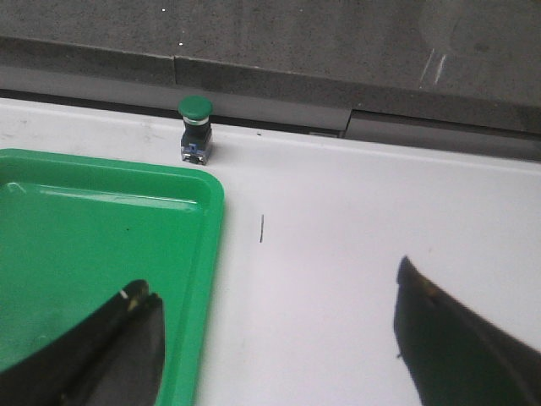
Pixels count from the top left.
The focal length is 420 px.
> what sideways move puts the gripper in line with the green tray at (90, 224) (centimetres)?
18.8 to the left
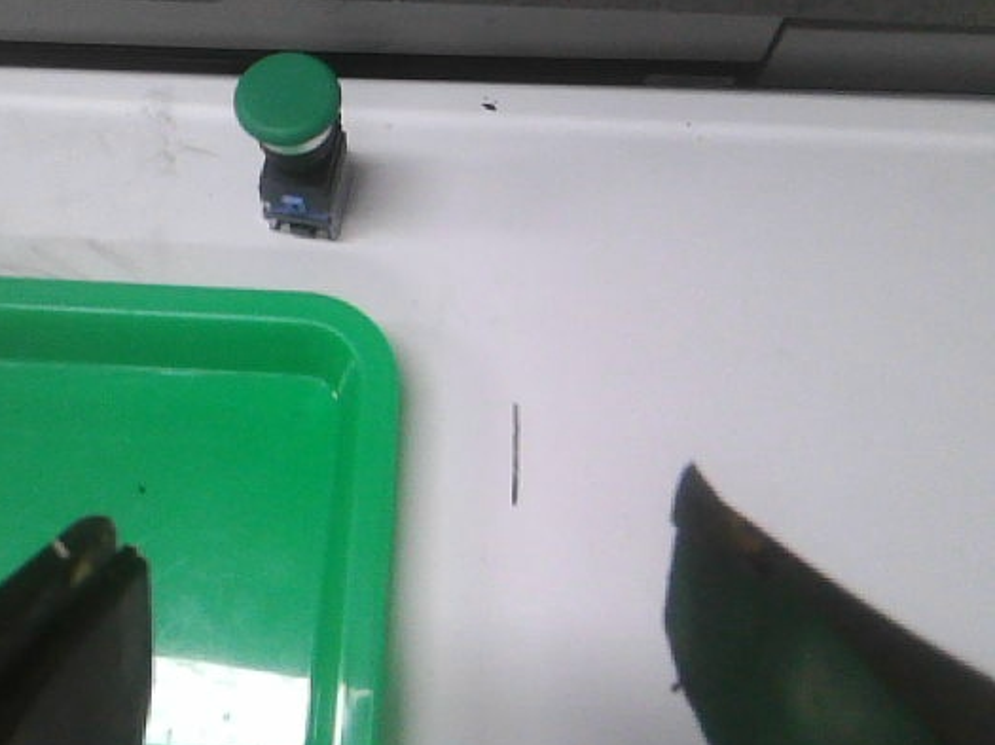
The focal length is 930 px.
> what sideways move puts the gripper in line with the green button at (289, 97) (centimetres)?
3.8 to the left
